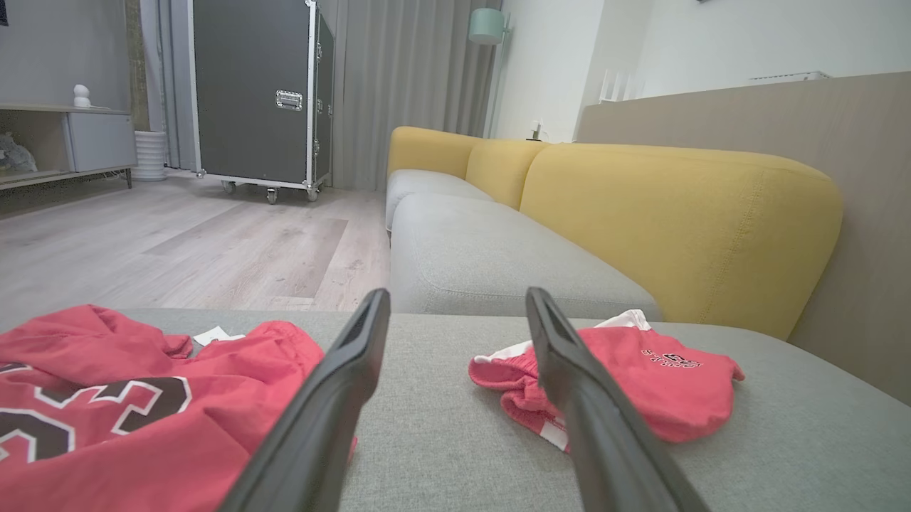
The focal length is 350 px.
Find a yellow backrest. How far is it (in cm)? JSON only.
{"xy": [713, 222], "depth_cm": 71.4}
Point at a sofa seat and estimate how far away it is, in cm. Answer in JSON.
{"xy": [475, 253], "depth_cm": 77.9}
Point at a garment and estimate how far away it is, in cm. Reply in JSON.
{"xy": [672, 377], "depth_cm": 32.6}
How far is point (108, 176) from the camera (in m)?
2.33
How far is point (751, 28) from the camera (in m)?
1.19
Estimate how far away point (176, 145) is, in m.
2.98
